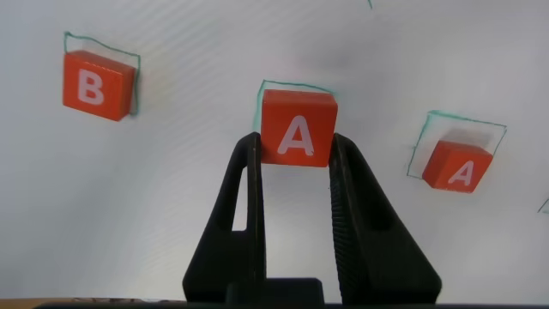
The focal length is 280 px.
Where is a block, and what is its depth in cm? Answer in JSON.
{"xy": [300, 112], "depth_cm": 10.9}
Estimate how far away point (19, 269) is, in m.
0.223
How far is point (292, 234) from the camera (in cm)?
21.6
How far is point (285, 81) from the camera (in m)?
0.162
